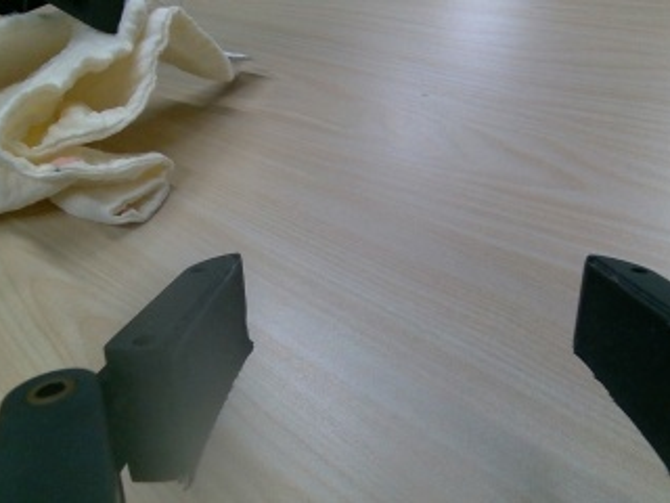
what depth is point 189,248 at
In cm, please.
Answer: Around 21.3cm.
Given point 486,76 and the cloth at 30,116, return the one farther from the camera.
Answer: Point 486,76.
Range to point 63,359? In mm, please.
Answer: Close to 183mm.
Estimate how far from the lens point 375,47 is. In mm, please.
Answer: Depth: 326mm.
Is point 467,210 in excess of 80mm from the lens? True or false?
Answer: True
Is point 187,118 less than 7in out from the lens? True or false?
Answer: False
